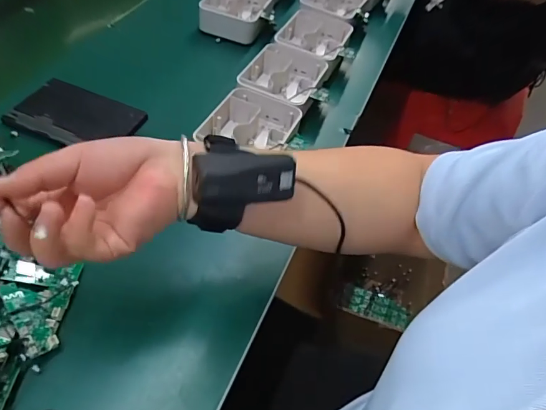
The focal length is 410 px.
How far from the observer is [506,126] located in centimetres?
103.6

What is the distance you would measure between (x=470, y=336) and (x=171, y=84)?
620 mm

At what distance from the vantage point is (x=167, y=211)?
28.9 centimetres

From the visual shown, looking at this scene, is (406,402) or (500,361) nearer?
(500,361)

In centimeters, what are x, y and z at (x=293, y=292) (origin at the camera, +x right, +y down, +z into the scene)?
(4.0, 18.2, 83.3)

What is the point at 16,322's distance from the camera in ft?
1.07

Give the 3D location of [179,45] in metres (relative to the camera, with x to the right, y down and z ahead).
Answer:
(-0.157, -0.264, 0.683)

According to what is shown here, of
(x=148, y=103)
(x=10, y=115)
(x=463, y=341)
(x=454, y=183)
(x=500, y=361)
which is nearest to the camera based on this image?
(x=500, y=361)

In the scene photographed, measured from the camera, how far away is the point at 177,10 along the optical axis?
0.69 meters

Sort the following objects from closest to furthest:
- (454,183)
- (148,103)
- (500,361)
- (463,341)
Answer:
(500,361) → (463,341) → (454,183) → (148,103)

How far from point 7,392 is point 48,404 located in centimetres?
3.2

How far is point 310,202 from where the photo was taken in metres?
0.29

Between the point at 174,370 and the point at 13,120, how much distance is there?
376 mm

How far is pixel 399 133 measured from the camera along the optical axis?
1.16 m

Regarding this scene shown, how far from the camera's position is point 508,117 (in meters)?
1.03

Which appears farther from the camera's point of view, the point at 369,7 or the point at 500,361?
the point at 369,7

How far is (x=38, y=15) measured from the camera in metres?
0.67

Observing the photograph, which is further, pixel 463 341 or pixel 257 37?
pixel 257 37

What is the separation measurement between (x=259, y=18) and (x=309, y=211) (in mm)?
488

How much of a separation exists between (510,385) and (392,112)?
100.6cm

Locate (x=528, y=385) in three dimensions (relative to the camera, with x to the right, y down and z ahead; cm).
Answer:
(12.4, 8.8, 20.1)

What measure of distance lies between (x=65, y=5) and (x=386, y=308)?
1118 millimetres

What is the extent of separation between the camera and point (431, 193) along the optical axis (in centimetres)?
34.0
